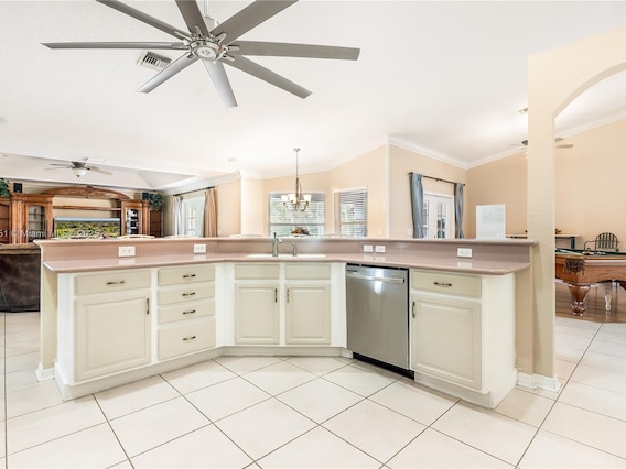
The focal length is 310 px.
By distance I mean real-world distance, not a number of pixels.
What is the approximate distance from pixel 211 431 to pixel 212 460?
0.25 metres

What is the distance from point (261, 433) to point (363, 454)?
57 centimetres

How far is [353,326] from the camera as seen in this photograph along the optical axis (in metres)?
2.70

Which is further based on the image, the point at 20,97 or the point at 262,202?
the point at 262,202

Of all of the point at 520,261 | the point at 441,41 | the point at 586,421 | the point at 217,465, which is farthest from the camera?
the point at 441,41

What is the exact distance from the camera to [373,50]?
3089 mm

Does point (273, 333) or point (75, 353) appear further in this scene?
point (273, 333)

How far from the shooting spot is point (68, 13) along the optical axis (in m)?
2.41

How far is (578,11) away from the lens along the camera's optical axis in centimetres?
263

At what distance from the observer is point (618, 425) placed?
6.04 ft

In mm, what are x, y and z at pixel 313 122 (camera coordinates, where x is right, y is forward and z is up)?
(6, 4786, 1709)

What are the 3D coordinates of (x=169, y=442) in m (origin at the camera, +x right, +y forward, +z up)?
(-0.78, 1.68, -1.12)

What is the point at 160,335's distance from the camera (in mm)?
2428

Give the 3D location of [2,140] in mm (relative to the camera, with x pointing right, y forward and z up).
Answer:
(-4736, 4742, 1437)

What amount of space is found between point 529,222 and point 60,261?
3.64m

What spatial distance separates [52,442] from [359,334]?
207 cm

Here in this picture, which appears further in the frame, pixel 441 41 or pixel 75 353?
pixel 441 41

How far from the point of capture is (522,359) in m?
2.37

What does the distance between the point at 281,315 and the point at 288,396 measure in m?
0.75

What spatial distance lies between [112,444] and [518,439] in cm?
219

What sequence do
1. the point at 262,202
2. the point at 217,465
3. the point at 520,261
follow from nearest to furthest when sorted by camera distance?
the point at 217,465, the point at 520,261, the point at 262,202

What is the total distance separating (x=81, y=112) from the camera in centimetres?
406

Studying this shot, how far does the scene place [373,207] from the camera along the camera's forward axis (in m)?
5.85
